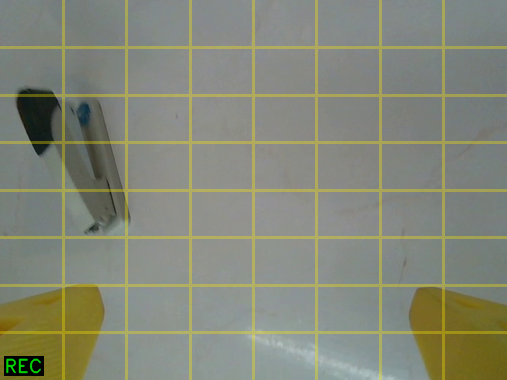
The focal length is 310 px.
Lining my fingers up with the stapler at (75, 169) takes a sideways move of 6 inches to the left.
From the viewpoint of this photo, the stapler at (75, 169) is 11 inches away.
